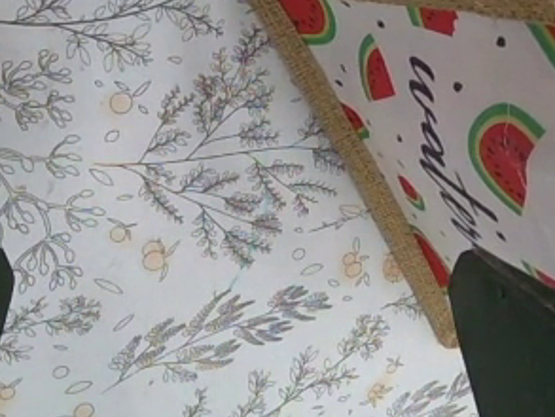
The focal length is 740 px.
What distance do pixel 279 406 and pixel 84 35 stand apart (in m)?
0.201

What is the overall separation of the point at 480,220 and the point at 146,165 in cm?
13.2

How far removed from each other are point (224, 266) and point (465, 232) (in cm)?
10.6

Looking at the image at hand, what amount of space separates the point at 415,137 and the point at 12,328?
17.7 centimetres

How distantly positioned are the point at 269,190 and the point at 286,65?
0.183 ft

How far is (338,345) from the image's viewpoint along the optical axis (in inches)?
14.60

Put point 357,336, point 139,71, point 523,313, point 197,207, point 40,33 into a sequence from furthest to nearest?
point 357,336
point 197,207
point 139,71
point 40,33
point 523,313

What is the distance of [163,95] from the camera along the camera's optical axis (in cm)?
29.6

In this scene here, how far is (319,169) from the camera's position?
0.337 meters

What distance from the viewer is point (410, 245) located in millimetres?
362

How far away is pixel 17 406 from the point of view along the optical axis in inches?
12.13

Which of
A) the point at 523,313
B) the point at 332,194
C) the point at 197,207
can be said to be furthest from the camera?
the point at 332,194

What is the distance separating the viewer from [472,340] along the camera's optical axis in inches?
5.58

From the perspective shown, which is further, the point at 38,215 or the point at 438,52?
the point at 38,215

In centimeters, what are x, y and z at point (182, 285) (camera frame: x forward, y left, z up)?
(32.4, 4.2, -3.3)

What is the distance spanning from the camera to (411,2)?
0.711 ft

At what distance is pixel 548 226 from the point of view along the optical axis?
22.5cm

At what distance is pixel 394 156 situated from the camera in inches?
11.98

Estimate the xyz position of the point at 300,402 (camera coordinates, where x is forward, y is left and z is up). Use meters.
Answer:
(0.371, -0.011, -0.095)

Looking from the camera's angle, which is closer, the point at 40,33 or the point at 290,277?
the point at 40,33

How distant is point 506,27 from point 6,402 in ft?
0.796

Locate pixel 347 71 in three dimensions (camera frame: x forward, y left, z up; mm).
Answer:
(294, -28, 55)
